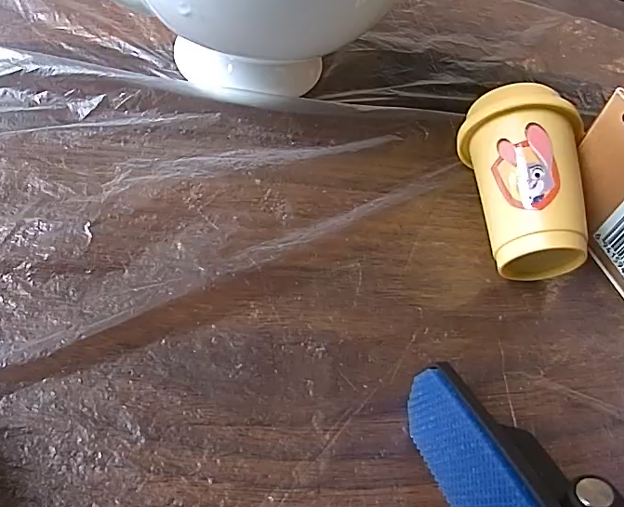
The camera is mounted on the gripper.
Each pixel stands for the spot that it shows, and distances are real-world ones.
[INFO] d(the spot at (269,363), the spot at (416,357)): 0.034 m
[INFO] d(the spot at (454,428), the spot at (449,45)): 0.142 m
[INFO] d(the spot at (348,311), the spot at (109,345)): 0.053 m
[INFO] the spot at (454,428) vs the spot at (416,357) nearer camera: the spot at (454,428)
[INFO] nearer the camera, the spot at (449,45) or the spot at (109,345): the spot at (109,345)
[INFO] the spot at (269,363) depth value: 0.119 m
